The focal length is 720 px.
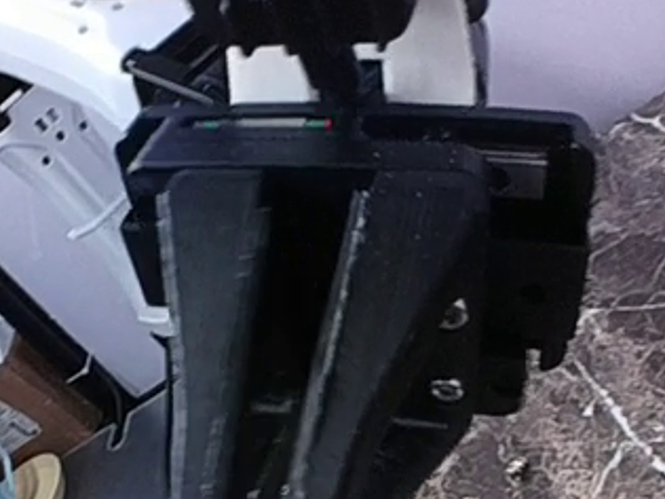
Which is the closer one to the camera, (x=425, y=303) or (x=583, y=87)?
(x=425, y=303)

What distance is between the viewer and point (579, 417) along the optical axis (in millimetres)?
416

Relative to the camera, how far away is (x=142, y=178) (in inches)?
5.44

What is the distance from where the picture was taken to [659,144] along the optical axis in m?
0.584

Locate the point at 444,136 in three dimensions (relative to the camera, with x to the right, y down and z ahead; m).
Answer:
(0.022, -0.023, 0.142)

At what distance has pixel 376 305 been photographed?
0.368 ft

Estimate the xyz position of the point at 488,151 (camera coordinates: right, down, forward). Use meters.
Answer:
(0.030, -0.019, 0.139)

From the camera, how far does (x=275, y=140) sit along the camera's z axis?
0.455 feet

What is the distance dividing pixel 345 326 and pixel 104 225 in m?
0.379

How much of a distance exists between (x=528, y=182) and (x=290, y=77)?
0.053 meters

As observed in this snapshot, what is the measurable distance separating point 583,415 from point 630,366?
0.141ft

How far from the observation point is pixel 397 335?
4.31 inches

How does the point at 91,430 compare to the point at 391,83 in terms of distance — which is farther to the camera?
the point at 91,430

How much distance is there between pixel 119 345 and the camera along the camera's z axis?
78.5cm

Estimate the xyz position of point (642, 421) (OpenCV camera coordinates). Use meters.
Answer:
(0.181, 0.094, 0.384)

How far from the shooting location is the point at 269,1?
0.103m

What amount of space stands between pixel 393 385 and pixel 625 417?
1.112ft

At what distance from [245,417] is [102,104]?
221mm

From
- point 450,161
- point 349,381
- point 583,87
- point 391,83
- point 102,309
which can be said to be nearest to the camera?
point 349,381

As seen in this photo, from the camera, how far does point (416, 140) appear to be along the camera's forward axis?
143 millimetres

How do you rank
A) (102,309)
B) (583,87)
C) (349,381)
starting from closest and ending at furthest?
(349,381) < (583,87) < (102,309)

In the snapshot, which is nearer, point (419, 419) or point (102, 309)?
point (419, 419)
